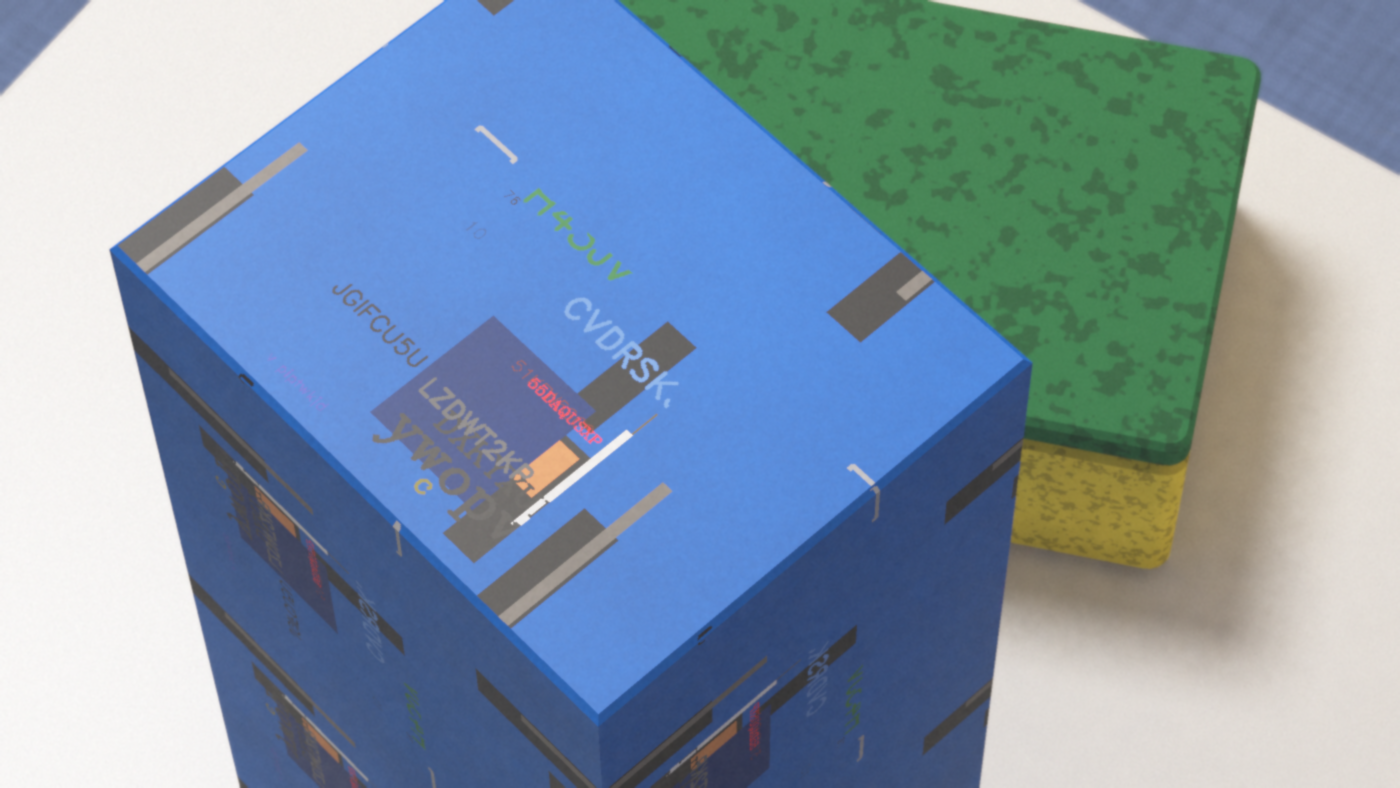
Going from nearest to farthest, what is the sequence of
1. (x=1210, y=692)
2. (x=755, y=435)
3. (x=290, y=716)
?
1. (x=755, y=435)
2. (x=290, y=716)
3. (x=1210, y=692)

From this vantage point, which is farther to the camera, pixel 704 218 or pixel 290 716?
pixel 290 716

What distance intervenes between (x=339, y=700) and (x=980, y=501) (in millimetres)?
91

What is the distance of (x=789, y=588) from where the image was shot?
45.1 cm

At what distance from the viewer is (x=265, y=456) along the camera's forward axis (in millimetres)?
472

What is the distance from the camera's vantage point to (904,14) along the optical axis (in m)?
0.642

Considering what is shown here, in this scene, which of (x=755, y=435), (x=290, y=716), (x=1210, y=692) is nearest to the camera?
(x=755, y=435)

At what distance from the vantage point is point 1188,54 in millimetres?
637

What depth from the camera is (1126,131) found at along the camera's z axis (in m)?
0.630

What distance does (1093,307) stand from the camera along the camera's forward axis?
0.614m

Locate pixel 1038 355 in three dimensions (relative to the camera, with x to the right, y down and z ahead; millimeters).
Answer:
(51, -6, 610)

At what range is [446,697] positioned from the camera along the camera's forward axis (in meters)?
0.476

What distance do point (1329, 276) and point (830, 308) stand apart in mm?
219

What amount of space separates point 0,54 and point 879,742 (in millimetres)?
1301

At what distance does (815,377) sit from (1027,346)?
0.157 metres

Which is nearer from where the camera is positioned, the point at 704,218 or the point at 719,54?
the point at 704,218

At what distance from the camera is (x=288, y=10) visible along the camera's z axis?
0.691 meters

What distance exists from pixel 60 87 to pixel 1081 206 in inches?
6.98

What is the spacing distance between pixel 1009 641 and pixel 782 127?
3.41 inches

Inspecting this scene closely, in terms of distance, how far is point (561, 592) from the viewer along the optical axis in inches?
17.50

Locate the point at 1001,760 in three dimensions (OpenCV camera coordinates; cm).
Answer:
(4.6, 5.6, 62.0)

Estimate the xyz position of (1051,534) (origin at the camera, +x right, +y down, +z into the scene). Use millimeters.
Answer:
(54, 22, 631)
